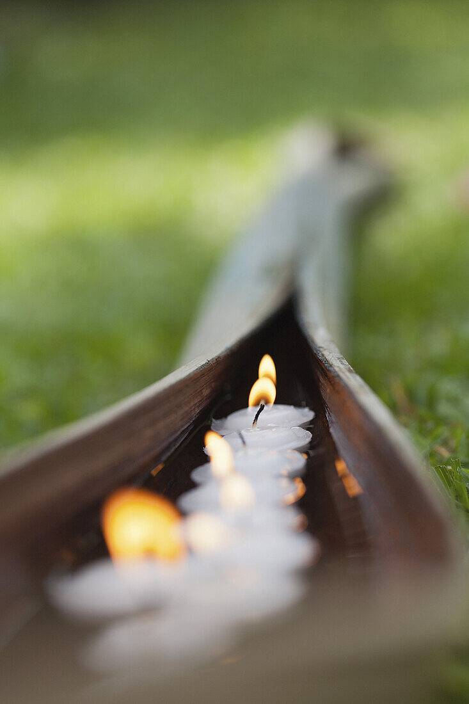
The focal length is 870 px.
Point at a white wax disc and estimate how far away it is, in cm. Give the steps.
Pixel: (157, 640)
Edge pixels: (82, 653), (229, 629)
Size in pixels = √((229 - 82)² + (653 - 629)²) = 149 px
True size ≈ 4.2 cm
Distance = focal length × true size / size in pixels = 870 × 4.2 / 149 = 24.5 cm
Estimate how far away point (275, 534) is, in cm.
28.6
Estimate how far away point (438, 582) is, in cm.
23.5
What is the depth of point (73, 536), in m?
0.29
